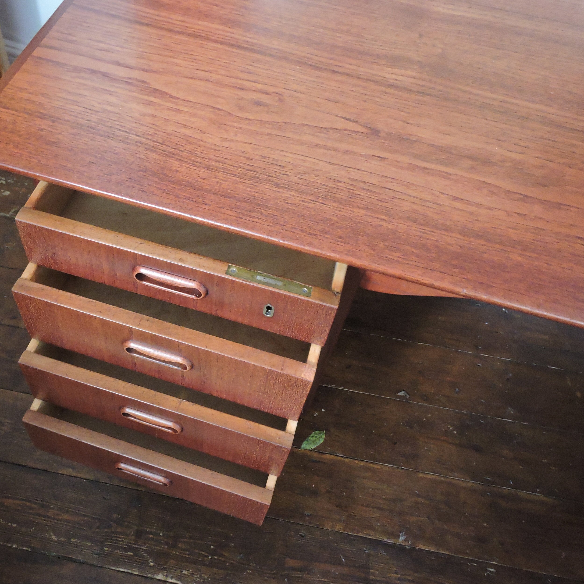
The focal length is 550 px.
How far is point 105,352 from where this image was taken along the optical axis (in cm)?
87

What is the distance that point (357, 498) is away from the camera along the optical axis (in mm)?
1205

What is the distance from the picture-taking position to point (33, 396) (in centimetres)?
107

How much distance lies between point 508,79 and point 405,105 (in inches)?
7.4

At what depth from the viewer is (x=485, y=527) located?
3.96ft

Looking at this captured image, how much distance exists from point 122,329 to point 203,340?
0.12m

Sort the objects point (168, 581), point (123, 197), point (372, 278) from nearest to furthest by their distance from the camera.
point (123, 197)
point (372, 278)
point (168, 581)

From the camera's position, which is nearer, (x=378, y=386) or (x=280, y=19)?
(x=280, y=19)

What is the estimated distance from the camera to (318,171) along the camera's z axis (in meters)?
0.69

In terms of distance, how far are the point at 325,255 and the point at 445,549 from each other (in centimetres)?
86

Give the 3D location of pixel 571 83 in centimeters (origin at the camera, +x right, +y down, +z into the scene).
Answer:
(43, -32, 84)

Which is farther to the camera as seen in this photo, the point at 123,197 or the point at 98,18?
the point at 98,18

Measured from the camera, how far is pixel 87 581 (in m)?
1.06

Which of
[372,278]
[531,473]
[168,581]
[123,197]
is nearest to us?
[123,197]

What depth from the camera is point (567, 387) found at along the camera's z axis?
142 cm

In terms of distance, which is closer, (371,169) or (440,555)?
(371,169)

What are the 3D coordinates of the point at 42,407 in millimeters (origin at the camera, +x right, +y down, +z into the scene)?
(-455, 211, 1007)

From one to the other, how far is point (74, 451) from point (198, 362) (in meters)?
0.41

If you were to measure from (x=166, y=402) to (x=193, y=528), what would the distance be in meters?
0.39

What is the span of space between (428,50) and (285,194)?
1.28 feet

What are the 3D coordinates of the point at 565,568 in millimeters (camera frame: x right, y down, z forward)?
(589, 596, 1188)

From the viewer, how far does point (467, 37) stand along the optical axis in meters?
0.88

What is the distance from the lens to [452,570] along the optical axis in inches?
45.4
